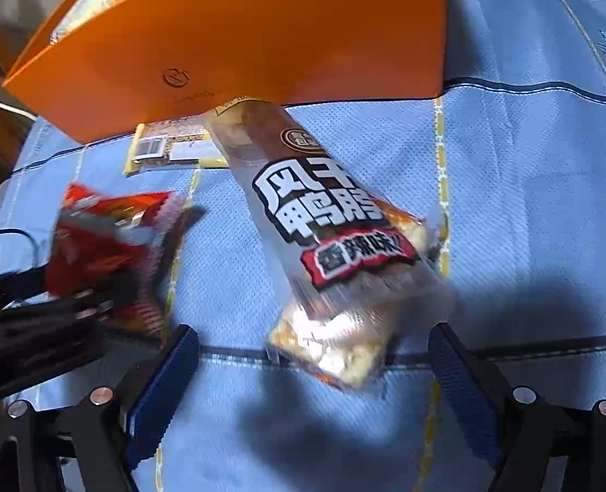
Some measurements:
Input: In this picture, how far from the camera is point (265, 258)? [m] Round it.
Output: 0.18
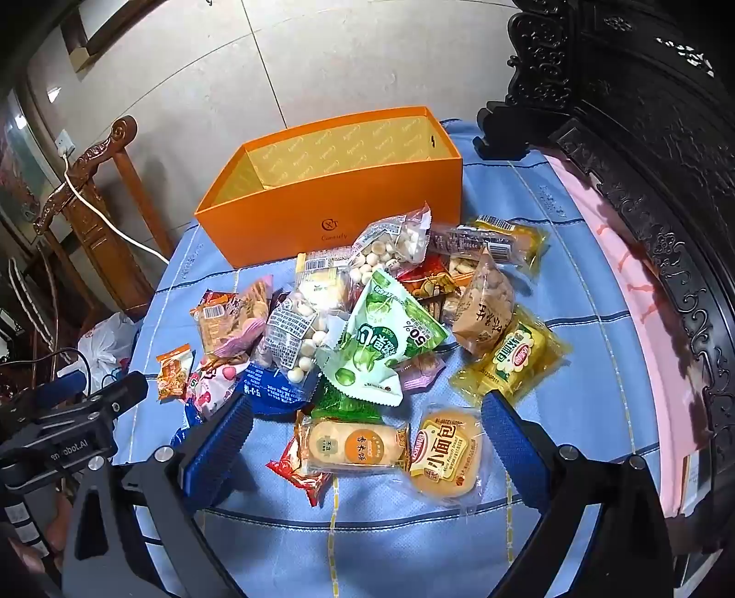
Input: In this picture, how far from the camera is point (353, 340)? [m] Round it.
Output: 0.24
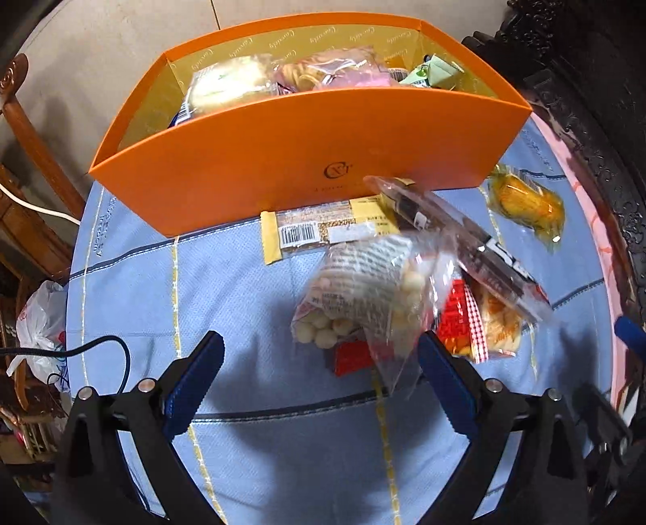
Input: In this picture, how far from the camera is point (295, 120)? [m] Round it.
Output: 0.12
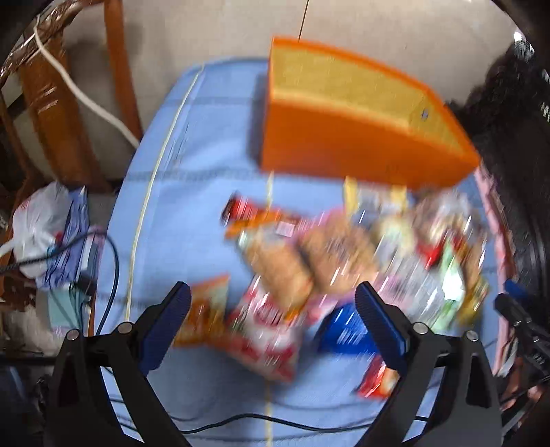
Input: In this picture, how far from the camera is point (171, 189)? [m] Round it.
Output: 0.24
